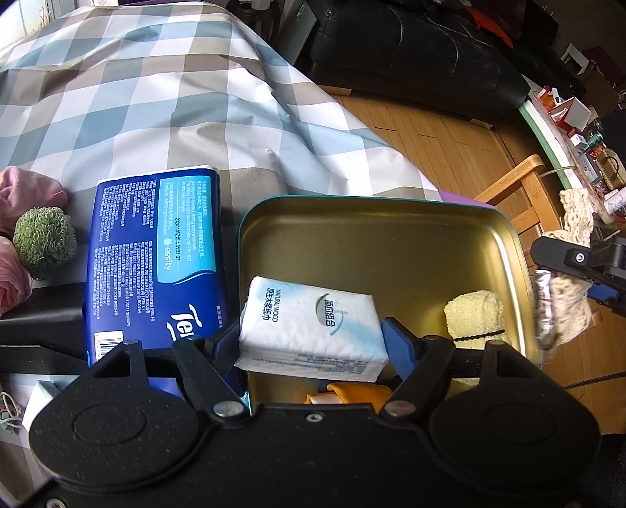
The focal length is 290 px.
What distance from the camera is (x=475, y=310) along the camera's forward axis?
229mm

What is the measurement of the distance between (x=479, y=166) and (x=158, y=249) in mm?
1207

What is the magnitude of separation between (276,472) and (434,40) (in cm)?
110.4

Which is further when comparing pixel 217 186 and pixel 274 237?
pixel 274 237

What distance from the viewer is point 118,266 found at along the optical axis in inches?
5.93

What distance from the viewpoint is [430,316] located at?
10.09 inches

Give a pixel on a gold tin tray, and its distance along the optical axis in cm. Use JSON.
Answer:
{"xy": [391, 231], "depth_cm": 27.9}

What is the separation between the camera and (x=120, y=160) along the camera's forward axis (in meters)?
0.238

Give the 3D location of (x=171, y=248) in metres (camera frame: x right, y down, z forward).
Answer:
(-0.088, -0.004, 0.165)

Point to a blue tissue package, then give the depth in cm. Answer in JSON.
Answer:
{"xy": [157, 250], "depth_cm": 16.1}

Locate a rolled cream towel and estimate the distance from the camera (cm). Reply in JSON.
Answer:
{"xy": [475, 317], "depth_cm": 22.7}

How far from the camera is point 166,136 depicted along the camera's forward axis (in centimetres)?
25.8

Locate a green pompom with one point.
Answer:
[45, 242]

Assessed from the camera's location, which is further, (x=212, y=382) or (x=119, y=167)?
(x=119, y=167)

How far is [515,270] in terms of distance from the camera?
28.4 centimetres

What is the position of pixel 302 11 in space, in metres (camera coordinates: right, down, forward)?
(-0.042, -0.808, 0.716)

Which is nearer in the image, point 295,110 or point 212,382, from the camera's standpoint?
point 212,382

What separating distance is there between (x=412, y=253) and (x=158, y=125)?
298 mm

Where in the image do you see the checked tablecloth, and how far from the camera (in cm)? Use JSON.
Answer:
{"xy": [157, 98], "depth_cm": 27.6}

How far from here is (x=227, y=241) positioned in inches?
8.71

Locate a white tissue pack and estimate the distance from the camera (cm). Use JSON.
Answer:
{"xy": [313, 324], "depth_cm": 12.8}

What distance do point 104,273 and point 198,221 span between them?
0.071m

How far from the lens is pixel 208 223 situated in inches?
7.03
